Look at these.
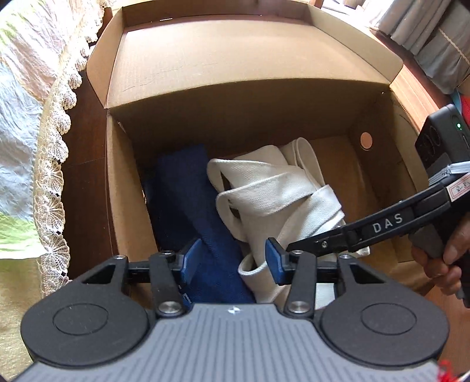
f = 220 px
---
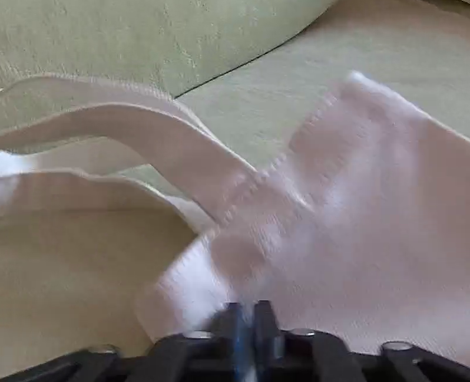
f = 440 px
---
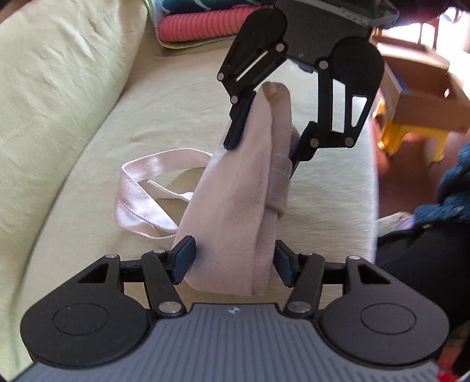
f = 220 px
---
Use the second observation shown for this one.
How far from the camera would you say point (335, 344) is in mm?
Approx. 95 mm
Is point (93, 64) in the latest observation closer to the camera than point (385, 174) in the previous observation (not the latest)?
No
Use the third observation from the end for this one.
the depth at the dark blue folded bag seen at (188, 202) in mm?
Approx. 178 mm
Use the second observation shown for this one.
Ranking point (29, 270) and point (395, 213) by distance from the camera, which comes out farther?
Point (29, 270)
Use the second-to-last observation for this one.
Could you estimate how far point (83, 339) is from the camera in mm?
Approx. 179 mm
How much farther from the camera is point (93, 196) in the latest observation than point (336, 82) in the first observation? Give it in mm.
130 mm
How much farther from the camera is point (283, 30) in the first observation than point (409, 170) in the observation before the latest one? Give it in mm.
65 mm
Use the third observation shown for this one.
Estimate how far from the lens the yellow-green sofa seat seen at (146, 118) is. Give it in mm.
Approx. 371 mm
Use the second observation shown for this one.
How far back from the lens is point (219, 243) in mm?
Approx. 159 mm
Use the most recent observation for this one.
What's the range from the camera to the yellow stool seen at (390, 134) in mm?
Approx. 566 mm
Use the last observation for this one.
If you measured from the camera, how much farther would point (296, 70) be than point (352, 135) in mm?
Approx. 170 mm
